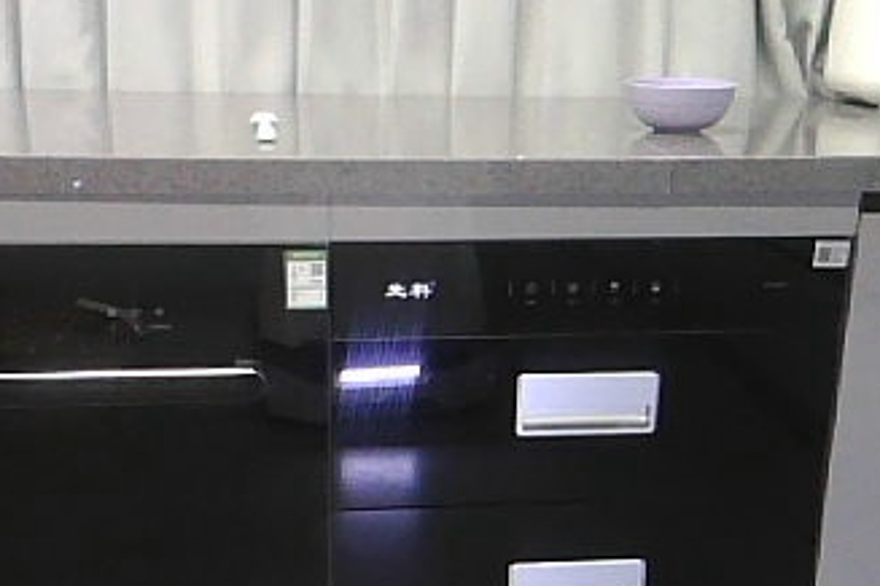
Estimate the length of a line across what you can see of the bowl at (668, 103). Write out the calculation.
Physical span ≈ 11.5 cm
Endpoints: (631, 103), (730, 103)
Span in pixels = 730 - 631 = 99 px
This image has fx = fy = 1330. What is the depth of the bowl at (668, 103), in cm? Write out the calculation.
Distance from the camera = focal length * physical span / span in pixels = 1330 * 11.5 / 99 = 154.5 cm
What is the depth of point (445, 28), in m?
1.974
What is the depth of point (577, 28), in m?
1.986
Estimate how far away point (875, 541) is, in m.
1.607
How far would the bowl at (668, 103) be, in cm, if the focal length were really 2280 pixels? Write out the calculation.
Distance from the camera = focal length * physical span / span in pixels = 2280 * 11.5 / 99 = 264.8 cm
